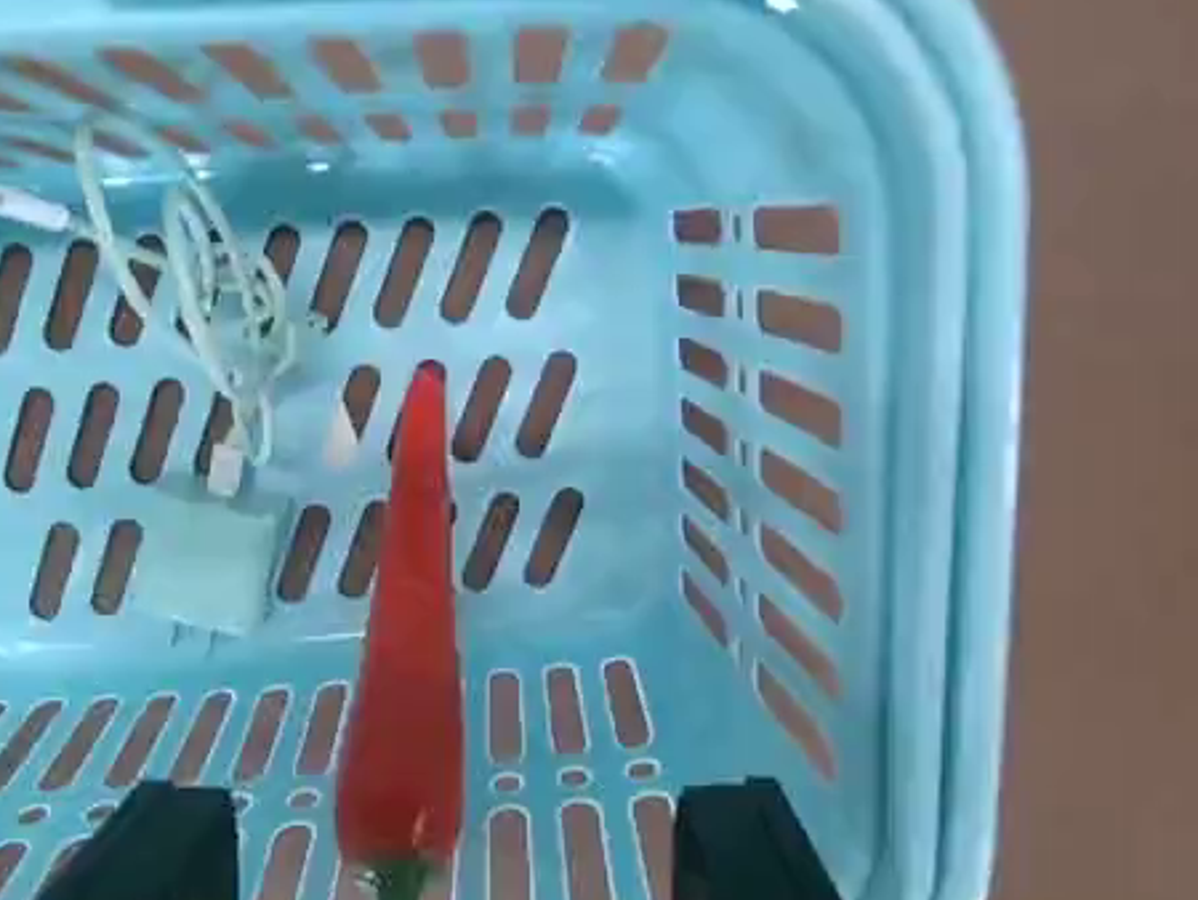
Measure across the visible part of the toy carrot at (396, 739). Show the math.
Actual size: about 3.0 cm
Edges: (343, 744), (463, 733)
Size in pixels = sqrt((463 - 343)^2 + (744 - 733)^2) = 121 px
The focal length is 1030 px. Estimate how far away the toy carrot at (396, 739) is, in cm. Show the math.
Depth = focal length * actual size / size in pixels = 1030 * 3.0 / 121 = 25.5 cm
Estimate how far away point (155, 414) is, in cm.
34.7
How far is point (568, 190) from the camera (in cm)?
33.3
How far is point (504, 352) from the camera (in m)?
0.346
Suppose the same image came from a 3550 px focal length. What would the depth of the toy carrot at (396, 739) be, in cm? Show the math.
Depth = focal length * actual size / size in pixels = 3550 * 3.0 / 121 = 88.0 cm
